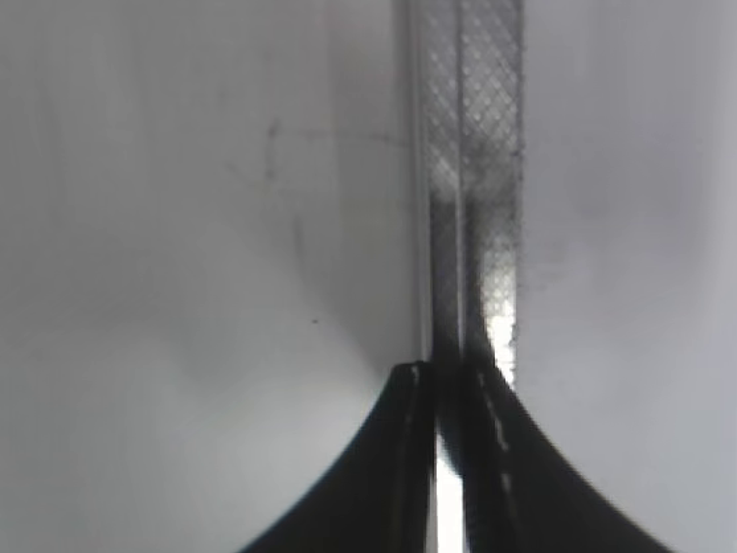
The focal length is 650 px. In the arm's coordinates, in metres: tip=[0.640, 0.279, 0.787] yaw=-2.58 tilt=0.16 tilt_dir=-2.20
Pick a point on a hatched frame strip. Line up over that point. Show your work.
Hatched frame strip: at (470, 118)
Going straight down, the gripper lands at: (432, 400)
Gap right in the picture ≈ 0.005 m
Gap up in the picture ≈ 0.053 m
Picture right, in the arm's axes = (cos(yaw), sin(yaw)) = (cos(-2.58), sin(-2.58)) = (-0.846, -0.533)
Picture up, in the arm's axes = (-sin(yaw), cos(yaw)) = (0.533, -0.846)
Move = gap right · picture right + gap up · picture up = 0.005 · (-0.846, -0.533) + 0.053 · (0.533, -0.846) = (0.024, -0.048) m
Goal = tip + move = (0.640, 0.279) + (0.024, -0.048) = (0.664, 0.231) m
Length of the move = √(0.024² + (-0.048)²) = 0.054 m
Lined up already (within 0.02 m)? 0.054 ≥ 0.02, so no
